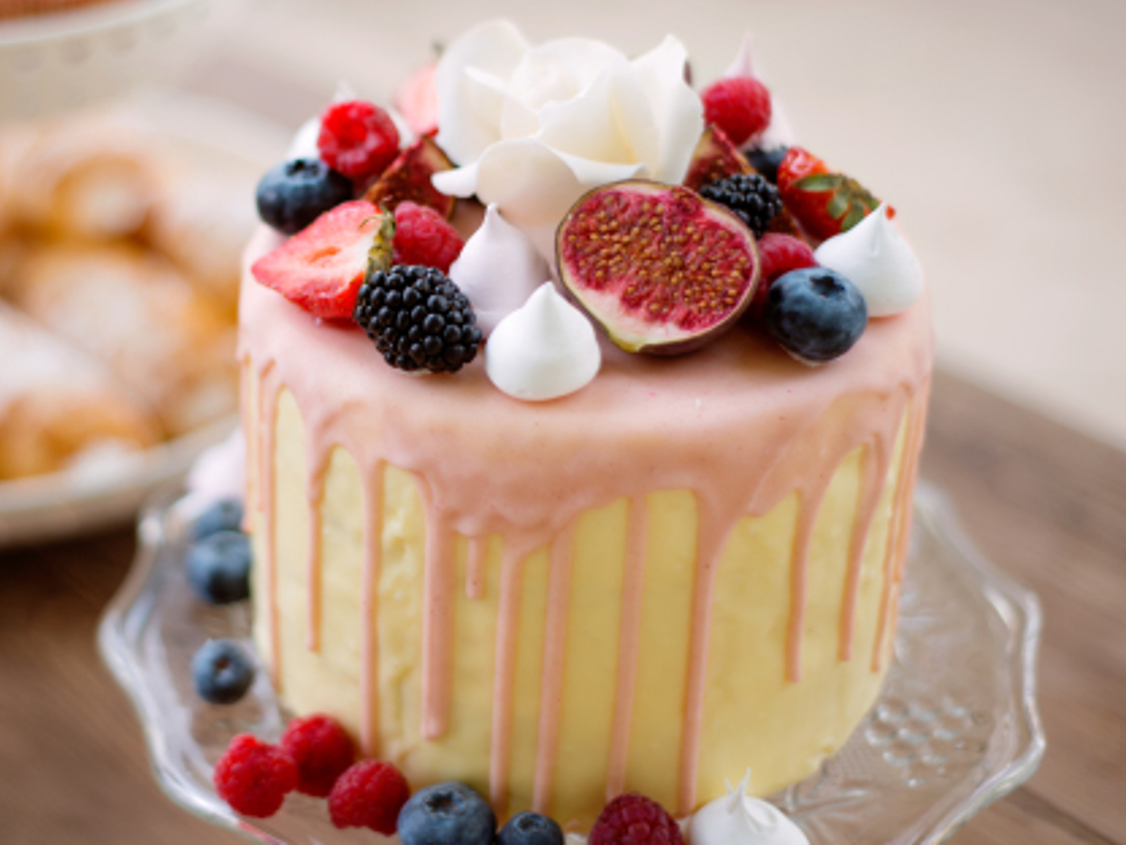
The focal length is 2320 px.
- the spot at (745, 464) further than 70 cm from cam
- no
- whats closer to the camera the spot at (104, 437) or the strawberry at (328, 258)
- the strawberry at (328, 258)
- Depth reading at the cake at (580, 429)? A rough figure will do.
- ~47 cm
